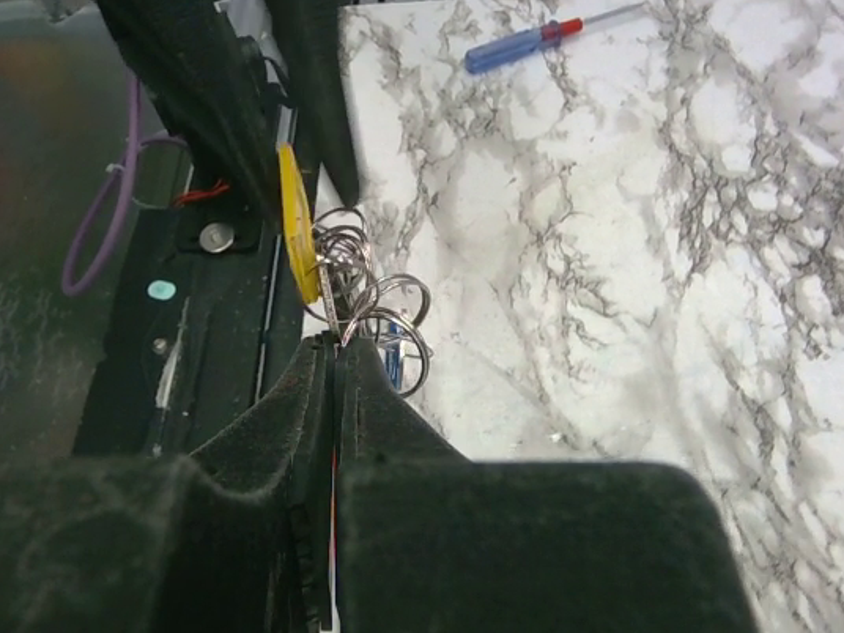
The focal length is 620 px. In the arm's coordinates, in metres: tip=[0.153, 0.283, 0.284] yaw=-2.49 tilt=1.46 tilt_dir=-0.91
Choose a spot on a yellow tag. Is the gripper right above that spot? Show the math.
Yellow tag: pixel (296, 219)
Going straight down, the gripper lands at: (402, 551)
Error right in the picture ≈ -0.009 m
Error up in the picture ≈ 0.027 m
Picture right, in the arm's axes = (cos(yaw), sin(yaw)) = (cos(-2.49), sin(-2.49)) = (-0.795, -0.606)
Picture up, in the arm's axes = (-sin(yaw), cos(yaw)) = (0.606, -0.795)
Move = error right · picture right + error up · picture up = -0.009 · (-0.795, -0.606) + 0.027 · (0.606, -0.795) = (0.024, -0.016) m
Target = tip + move = (0.153, 0.283) + (0.024, -0.016) = (0.177, 0.267) m
Length of the move = √(0.024² + (-0.016)²) = 0.029 m
Lined up (within 0.02 m)? 0.029 ≥ 0.02, so no
